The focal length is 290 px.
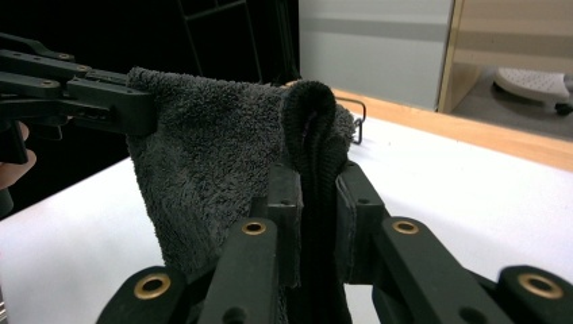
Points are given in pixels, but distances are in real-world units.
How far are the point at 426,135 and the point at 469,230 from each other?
172 mm

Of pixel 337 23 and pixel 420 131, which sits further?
pixel 337 23

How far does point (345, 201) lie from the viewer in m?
0.082

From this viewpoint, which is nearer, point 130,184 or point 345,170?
point 345,170

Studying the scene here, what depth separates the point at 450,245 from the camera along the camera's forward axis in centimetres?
27.7

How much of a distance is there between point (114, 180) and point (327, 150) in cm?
45.1

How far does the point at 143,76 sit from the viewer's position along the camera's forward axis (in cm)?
15.3

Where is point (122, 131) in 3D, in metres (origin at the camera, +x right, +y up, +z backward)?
(-0.086, 0.016, -0.154)

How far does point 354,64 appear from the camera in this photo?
162.3 cm

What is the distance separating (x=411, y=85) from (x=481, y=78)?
0.677 metres

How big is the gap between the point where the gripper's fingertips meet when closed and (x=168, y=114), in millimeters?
86

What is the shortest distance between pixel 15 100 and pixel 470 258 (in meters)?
0.337

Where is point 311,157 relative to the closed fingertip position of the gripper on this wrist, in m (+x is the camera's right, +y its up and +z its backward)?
(-0.001, 0.008, 0.016)

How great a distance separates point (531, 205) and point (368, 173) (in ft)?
0.552

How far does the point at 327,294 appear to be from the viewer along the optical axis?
0.303 feet

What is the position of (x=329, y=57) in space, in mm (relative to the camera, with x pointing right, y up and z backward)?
(252, 612, -1717)

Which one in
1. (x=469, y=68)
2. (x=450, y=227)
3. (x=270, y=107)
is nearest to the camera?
(x=270, y=107)

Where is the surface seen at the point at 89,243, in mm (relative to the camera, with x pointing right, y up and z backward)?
(-235, -99, -350)

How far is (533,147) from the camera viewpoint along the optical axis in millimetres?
386

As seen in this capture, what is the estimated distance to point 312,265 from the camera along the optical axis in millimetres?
92

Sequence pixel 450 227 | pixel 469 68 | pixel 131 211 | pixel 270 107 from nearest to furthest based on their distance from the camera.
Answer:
1. pixel 270 107
2. pixel 450 227
3. pixel 131 211
4. pixel 469 68

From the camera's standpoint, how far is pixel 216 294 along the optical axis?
0.048 metres

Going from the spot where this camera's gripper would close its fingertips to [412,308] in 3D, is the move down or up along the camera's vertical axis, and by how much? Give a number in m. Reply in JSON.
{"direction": "down", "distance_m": 0.020}

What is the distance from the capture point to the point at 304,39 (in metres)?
1.760

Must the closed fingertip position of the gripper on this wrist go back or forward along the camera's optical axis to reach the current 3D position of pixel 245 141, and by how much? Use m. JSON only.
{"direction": "forward", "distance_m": 0.020}

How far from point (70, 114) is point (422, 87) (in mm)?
1542

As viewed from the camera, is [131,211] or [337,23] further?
[337,23]
